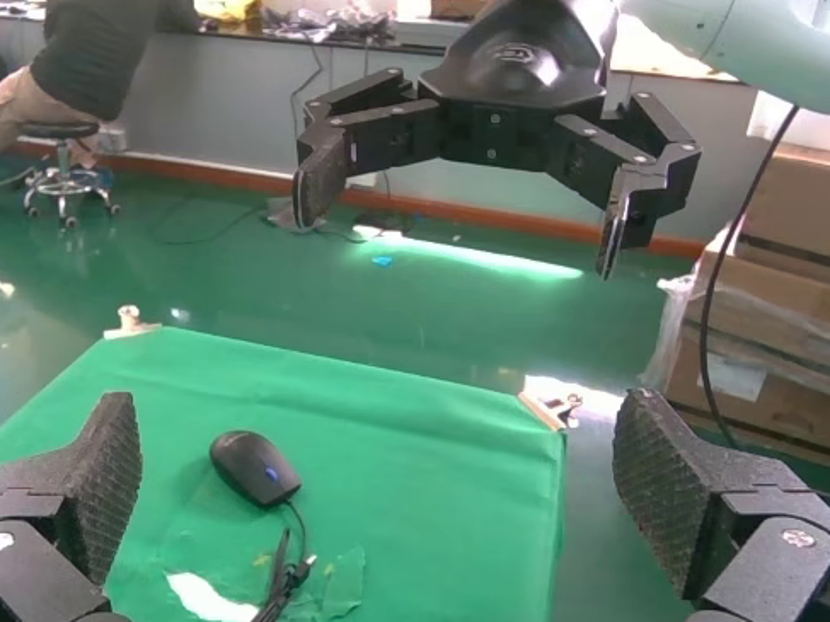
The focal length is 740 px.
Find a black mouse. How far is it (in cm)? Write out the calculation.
Position in the image: (258, 464)
Edge pixels: (233, 489), (275, 446)
Size in pixels = √((275 - 233)² + (489 - 446)²) = 60 px
Physical size ≈ 5.8 cm
Depth = focal length · physical size / size in pixels = 740 · 5.8 / 60 = 71.5 cm
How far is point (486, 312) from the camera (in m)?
2.564
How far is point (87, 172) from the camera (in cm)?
342.4
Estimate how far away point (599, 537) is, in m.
1.692
